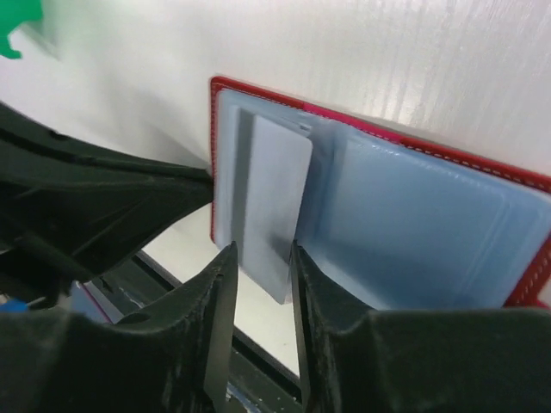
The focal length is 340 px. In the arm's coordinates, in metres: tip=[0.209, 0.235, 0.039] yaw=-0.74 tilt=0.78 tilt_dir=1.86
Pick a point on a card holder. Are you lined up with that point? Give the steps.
Card holder: pixel (411, 228)
Spot straight below the gripper: (284, 238)
Offset right in the picture ≈ 0.053 m
Offset up in the picture ≈ 0.022 m
Picture right, in the arm's axes = (cos(yaw), sin(yaw)) = (cos(-0.74), sin(-0.74)) = (0.738, -0.674)
Picture up, in the arm's axes = (-sin(yaw), cos(yaw)) = (0.674, 0.738)
Move = offset right * picture right + offset up * picture up = 0.053 * (0.738, -0.674) + 0.022 * (0.674, 0.738) = (0.054, -0.019) m
Goal = tip + move = (0.209, 0.235) + (0.054, -0.019) = (0.263, 0.216) m
Distance to move = sqrt(0.054^2 + (-0.019)^2) = 0.057 m
Lined up (within 0.02 m)? 0.057 >= 0.02, so no
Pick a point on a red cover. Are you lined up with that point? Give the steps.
Red cover: pixel (535, 279)
Spot straight below the gripper: (284, 238)
Offset right in the picture ≈ 0.093 m
Offset up in the picture ≈ 0.018 m, ignoring height (the point only appears below the landing spot because of the viewpoint)
Picture right, in the arm's axes = (cos(yaw), sin(yaw)) = (cos(-0.74), sin(-0.74)) = (0.738, -0.674)
Picture up, in the arm's axes = (-sin(yaw), cos(yaw)) = (0.674, 0.738)
Move = offset right * picture right + offset up * picture up = 0.093 * (0.738, -0.674) + 0.018 * (0.674, 0.738) = (0.081, -0.049) m
Goal = tip + move = (0.209, 0.235) + (0.081, -0.049) = (0.290, 0.186) m
Distance to move = sqrt(0.081^2 + (-0.049)^2) = 0.095 m
Lined up (within 0.02 m)? 0.095 >= 0.02, so no
